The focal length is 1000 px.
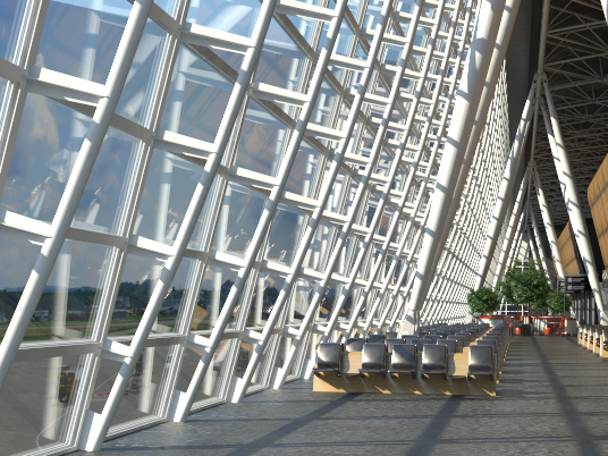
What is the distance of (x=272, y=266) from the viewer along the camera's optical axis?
51.3 feet

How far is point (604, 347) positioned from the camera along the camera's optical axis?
3117cm

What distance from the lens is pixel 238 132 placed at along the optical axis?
13.1 meters

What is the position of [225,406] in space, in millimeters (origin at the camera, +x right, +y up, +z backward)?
(-1187, -2691, -14940)

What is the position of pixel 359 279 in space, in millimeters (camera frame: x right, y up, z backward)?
(1299, -1223, -23510)

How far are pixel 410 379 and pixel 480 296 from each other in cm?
3835

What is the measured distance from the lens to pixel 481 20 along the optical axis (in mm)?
23923

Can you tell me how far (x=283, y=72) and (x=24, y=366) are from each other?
22.8 feet

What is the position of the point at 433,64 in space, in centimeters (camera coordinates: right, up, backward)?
(371, 463, -2883)

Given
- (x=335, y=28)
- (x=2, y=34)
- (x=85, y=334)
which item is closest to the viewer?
(x=2, y=34)

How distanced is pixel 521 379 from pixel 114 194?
43.9 feet

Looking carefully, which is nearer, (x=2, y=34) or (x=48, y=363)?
(x=2, y=34)

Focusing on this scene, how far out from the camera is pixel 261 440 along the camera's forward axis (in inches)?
439

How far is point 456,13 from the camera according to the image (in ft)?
77.0

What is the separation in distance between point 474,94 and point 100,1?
54.0ft

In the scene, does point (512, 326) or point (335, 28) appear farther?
point (512, 326)

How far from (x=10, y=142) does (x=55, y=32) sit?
103 cm

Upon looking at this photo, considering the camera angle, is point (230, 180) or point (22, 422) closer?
point (22, 422)

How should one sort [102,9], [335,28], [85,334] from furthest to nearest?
[335,28] → [85,334] → [102,9]

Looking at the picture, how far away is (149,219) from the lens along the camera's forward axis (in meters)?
11.0

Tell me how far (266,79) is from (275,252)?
12.0ft

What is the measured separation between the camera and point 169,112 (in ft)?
35.7

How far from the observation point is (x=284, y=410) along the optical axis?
47.6 ft
